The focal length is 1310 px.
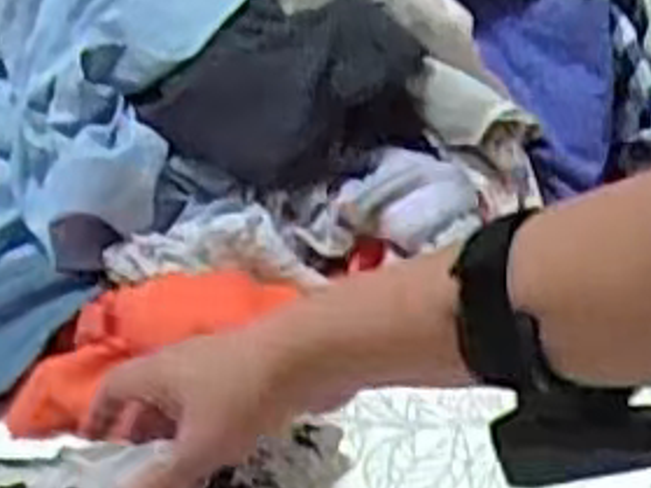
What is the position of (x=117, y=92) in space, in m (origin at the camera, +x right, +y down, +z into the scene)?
(-0.124, -0.091, 0.809)

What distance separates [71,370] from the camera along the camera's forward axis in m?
0.741

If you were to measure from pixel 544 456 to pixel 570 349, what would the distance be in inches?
2.71

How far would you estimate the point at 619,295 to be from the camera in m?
0.416

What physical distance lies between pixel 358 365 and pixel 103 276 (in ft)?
1.078

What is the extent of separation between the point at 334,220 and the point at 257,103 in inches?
3.49

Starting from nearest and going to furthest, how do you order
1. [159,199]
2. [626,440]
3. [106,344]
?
[626,440]
[106,344]
[159,199]

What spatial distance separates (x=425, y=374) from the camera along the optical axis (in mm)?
513

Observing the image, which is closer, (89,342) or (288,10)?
(89,342)

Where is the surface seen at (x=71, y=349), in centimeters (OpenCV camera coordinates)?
(-14.6, 6.1, 78.1)

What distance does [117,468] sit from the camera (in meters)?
0.706

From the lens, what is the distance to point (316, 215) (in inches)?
31.66

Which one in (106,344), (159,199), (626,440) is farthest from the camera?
(159,199)

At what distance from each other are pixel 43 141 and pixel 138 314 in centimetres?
15.2

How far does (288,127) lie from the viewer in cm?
82.0

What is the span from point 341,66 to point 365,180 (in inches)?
2.93

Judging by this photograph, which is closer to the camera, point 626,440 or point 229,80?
point 626,440

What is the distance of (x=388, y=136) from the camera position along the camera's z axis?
0.832m

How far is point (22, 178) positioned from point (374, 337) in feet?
1.433

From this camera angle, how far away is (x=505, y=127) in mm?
818

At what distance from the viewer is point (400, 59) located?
841 mm

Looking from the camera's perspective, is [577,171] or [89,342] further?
[577,171]

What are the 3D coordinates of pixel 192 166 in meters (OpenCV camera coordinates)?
(-0.080, -0.047, 0.809)
